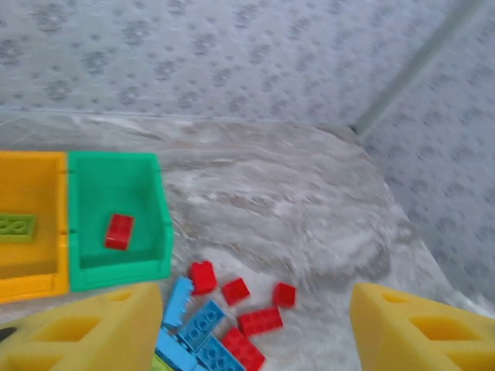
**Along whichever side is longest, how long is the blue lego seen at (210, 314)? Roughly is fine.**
~62mm

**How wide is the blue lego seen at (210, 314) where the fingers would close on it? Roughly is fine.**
~31mm

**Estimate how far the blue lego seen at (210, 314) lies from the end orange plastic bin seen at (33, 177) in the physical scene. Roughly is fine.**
~311mm

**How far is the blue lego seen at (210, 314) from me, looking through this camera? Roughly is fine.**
~419mm

